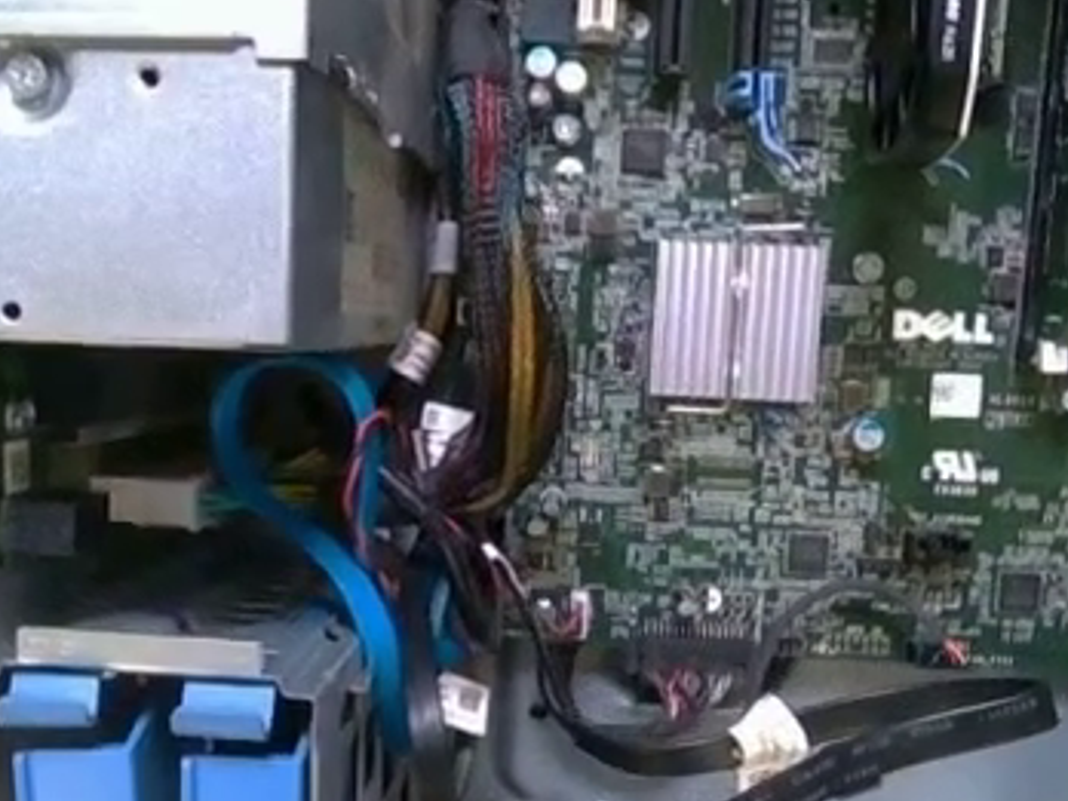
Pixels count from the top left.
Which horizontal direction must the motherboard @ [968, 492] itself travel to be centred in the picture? left
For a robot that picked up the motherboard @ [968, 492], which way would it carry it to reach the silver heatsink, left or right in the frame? left
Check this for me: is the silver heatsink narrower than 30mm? nope
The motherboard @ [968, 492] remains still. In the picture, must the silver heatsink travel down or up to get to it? down
